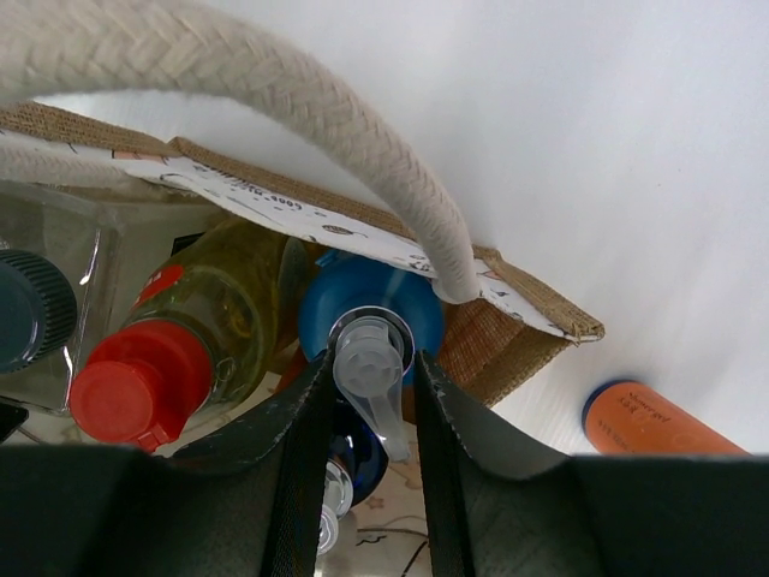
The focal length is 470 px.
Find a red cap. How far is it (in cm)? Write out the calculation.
Location: (145, 379)
Edges: (94, 350), (188, 417)
Size in pixels = √((188 − 94)² + (417 − 350)²) = 115 px
Physical size ≈ 2.8 cm
Distance = focal length × physical size ÷ size in pixels = 470 × 2.8 ÷ 115 = 11.4 cm
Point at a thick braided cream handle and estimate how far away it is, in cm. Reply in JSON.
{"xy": [63, 45], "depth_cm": 4.3}
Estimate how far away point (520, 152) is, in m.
0.299
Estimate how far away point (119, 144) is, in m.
0.194
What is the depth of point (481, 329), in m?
0.226
